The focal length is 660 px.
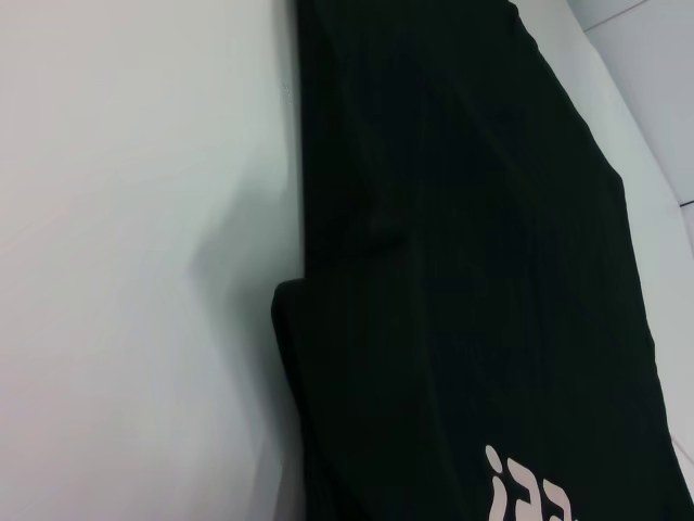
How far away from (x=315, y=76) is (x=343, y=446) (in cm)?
15.7

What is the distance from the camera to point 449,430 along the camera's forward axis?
283 millimetres

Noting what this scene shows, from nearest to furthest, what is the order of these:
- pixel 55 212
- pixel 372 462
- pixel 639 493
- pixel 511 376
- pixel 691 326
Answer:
pixel 55 212
pixel 372 462
pixel 511 376
pixel 639 493
pixel 691 326

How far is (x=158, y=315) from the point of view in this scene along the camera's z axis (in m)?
0.18

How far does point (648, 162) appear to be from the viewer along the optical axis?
3.149ft

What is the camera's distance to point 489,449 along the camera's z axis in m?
0.31

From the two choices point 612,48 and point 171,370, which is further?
point 612,48

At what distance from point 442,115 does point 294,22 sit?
125 mm

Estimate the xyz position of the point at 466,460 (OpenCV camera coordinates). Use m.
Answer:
(0.055, 0.085, 0.287)

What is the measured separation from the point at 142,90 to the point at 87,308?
7.5 cm

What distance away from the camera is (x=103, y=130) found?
7.38 inches

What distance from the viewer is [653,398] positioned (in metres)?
0.56

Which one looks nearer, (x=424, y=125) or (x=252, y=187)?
(x=252, y=187)

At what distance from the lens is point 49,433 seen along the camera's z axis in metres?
0.15

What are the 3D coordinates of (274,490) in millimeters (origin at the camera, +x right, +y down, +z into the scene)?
(-19, 67, 198)

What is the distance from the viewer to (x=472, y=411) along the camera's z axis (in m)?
0.30

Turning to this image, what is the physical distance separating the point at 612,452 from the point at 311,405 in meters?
0.30

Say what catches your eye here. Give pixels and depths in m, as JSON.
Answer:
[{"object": "shirt", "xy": [466, 272], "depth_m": 0.350}]
